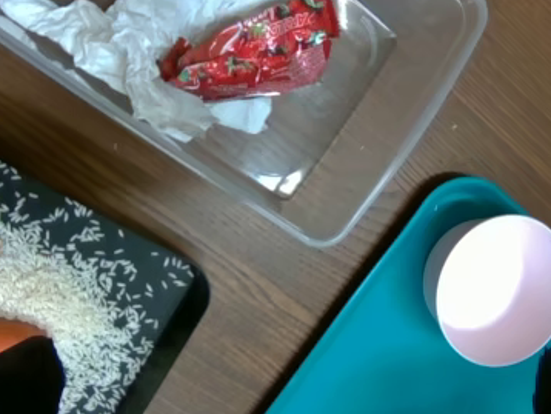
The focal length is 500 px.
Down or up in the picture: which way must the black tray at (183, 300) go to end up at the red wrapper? Up
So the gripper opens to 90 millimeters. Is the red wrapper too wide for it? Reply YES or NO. NO
